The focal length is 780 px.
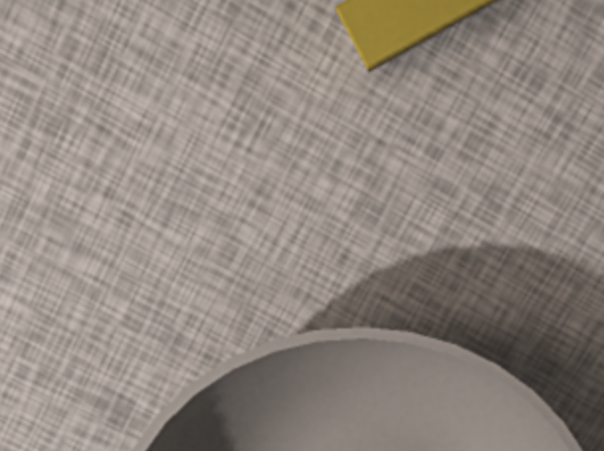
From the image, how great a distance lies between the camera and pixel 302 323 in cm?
24.1

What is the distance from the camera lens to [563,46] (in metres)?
0.223

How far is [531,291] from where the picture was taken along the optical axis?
23.2 centimetres

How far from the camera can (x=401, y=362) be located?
22.2 centimetres

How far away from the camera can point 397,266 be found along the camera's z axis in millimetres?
236

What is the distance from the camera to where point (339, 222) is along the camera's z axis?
0.776 feet

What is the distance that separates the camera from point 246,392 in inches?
8.94
